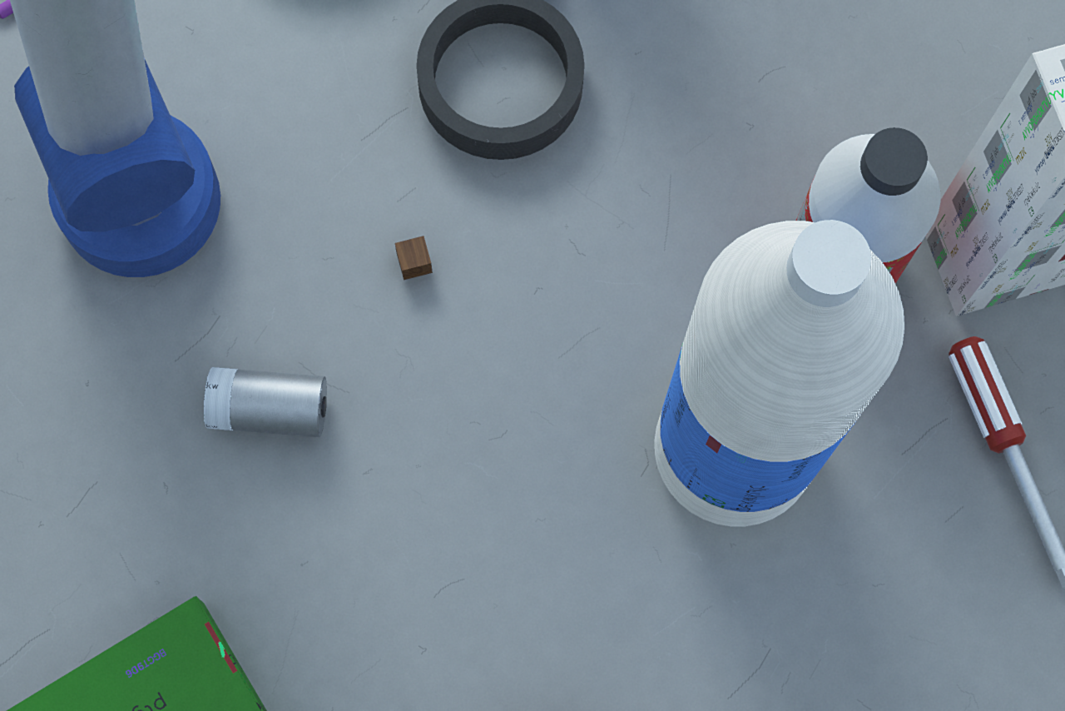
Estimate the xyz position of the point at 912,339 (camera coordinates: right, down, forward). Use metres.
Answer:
(0.210, -0.009, 1.014)

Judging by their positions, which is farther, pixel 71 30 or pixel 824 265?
pixel 71 30

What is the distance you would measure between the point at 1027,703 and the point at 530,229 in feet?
1.212

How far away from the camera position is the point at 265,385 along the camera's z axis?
38.12 inches

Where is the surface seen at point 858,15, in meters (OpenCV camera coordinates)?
(0.190, -0.198, 1.069)

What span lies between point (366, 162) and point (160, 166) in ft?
0.518

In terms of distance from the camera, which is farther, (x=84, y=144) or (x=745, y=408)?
(x=84, y=144)

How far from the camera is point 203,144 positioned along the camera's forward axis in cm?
104.1

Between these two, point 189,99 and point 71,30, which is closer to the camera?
point 71,30

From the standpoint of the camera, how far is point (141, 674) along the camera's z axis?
3.051ft

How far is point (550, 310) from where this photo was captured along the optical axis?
3.332 feet

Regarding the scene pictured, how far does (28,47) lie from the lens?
2.675 feet

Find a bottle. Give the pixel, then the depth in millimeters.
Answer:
(775, 368), 742 millimeters

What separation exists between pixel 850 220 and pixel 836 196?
0.53 inches

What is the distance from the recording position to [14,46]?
105.7 centimetres

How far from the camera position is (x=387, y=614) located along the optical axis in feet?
3.173

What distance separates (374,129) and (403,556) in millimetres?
247

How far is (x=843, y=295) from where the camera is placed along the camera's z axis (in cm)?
69.6
